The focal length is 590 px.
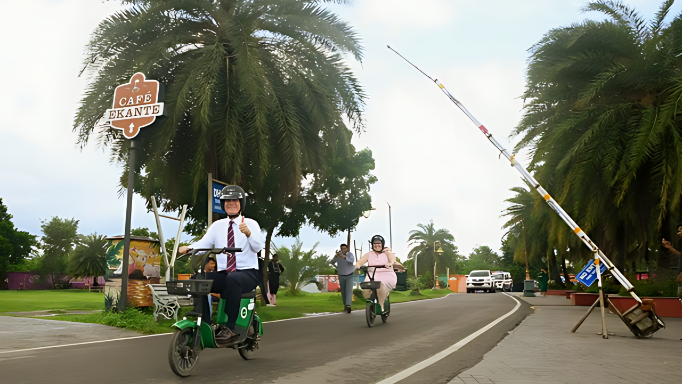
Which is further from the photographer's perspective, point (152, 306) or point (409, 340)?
point (152, 306)

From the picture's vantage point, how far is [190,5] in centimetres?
1504

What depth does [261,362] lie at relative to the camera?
23.3 ft

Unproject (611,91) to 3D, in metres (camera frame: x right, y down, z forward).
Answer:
(8.11, -3.01, 17.77)

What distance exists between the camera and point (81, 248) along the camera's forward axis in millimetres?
52156

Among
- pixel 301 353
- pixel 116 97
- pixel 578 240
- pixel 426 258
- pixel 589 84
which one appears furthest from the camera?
pixel 426 258

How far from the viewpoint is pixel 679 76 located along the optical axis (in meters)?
15.4

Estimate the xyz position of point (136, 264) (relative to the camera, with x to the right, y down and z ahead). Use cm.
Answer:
(-472, 168, 1368)

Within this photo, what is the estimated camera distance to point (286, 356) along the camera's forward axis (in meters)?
7.78

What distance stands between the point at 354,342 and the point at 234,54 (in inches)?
326

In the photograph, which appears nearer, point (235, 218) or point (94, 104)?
point (235, 218)

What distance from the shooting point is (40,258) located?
215ft

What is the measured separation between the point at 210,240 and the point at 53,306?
15774 millimetres

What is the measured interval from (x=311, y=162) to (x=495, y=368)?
32.5 ft

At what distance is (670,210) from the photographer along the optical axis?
15734 millimetres

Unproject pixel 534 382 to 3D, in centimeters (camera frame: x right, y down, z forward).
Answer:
(189, 186, 579)

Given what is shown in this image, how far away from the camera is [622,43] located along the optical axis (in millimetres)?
17562

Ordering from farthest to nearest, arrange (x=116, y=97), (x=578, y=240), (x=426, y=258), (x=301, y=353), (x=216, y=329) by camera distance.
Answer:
(x=426, y=258)
(x=578, y=240)
(x=116, y=97)
(x=301, y=353)
(x=216, y=329)

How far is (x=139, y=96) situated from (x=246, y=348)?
27.4 ft

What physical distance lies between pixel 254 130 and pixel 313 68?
8.78 ft

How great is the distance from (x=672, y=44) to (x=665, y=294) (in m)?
6.89

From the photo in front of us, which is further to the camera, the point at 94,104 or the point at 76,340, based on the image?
the point at 94,104

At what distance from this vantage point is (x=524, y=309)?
62.1 ft
